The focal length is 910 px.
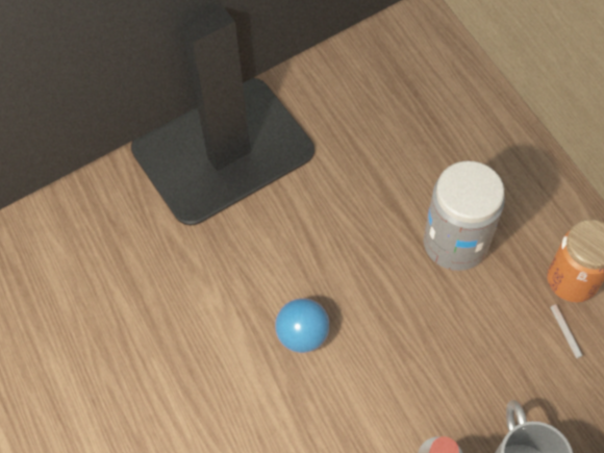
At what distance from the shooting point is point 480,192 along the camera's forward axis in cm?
108.2

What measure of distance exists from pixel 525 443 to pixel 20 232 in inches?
27.71

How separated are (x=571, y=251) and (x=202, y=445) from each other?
0.497 metres

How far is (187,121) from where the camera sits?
4.261 feet

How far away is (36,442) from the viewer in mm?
1093

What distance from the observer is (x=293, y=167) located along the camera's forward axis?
125.9 cm

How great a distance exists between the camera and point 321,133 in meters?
1.297

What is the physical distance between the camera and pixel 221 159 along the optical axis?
124.2 centimetres

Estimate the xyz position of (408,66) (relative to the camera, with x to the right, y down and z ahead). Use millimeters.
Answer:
(159, -239, 1352)

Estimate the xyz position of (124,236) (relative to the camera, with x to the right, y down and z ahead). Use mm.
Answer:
(-236, 14, 1223)

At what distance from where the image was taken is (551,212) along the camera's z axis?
1.229 metres

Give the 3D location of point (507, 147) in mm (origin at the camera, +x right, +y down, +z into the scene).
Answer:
(291, -112, 1281)

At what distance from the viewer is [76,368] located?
3.727ft

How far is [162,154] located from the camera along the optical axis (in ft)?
4.174
